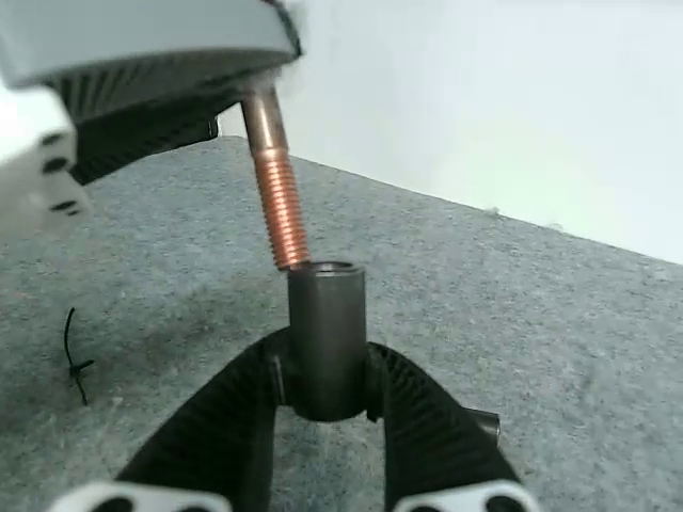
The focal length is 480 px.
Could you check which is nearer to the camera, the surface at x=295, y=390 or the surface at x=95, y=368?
surface at x=295, y=390
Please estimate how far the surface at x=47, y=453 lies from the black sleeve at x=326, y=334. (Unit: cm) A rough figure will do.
22
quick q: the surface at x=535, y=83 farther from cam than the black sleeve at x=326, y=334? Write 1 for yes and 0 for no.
1
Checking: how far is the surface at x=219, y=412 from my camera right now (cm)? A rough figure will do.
9
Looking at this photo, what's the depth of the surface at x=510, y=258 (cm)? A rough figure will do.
41
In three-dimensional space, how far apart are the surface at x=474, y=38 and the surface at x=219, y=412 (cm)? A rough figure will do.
44
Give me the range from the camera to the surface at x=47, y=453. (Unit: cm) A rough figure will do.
25
